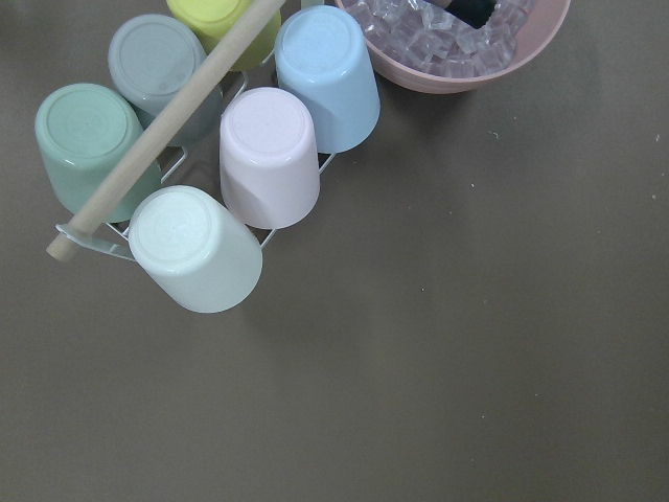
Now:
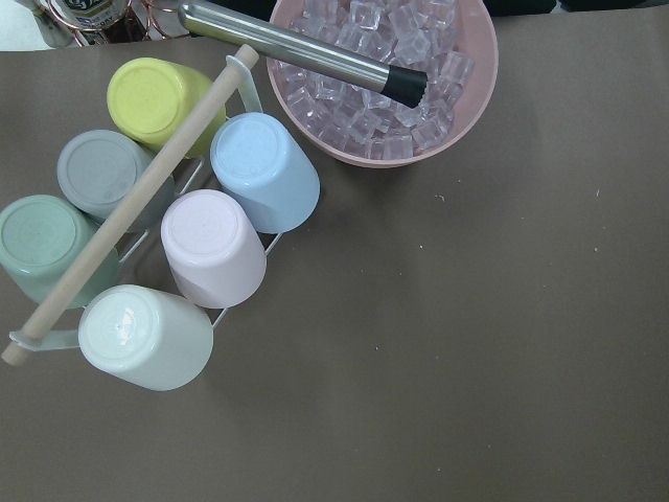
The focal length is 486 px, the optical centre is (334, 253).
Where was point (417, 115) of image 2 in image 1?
[480, 39]
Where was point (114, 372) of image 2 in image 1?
[162, 279]
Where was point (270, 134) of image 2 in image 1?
[342, 27]
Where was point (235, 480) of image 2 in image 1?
[270, 418]
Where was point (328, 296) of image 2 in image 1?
[373, 232]
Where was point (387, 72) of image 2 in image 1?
out of view
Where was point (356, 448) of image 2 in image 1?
[398, 390]
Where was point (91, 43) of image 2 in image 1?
out of view
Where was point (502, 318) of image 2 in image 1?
[553, 263]
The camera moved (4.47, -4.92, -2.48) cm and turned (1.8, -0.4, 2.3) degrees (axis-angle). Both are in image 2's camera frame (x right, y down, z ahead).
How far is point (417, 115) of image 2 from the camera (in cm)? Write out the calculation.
Match in image 1: (480, 39)
Lens distortion: small
Corrected for the turn = (480, 39) rotated by (-1.8, 0.4, -2.3) degrees = (473, 51)
Shift in y = 51 - 115 = -64 px
Pixels from centre = 51 - 253 = -202 px
Depth = (focal length × move down - pixels from centre × move ahead) / shift = (486 × (-4.92) - (-202) × (-2.48)) / (-64) = (-2391.12 - 500.96) / (-64) = -2892.08 / (-64) = 45.2 cm
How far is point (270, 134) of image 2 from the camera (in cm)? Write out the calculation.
Match in image 1: (342, 27)
Lens distortion: small
Corrected for the turn = (342, 27) rotated by (-1.8, 0.4, -2.3) degrees = (337, 45)
Shift in y = 45 - 134 = -89 px
Pixels from centre = 45 - 253 = -208 px
Depth = (focal length × move down - pixels from centre × move ahead) / shift = (486 × (-4.92) - (-208) × (-2.48)) / (-89) = (-2391.12 - 515.84) / (-89) = -2906.96 / (-89) = 32.7 cm
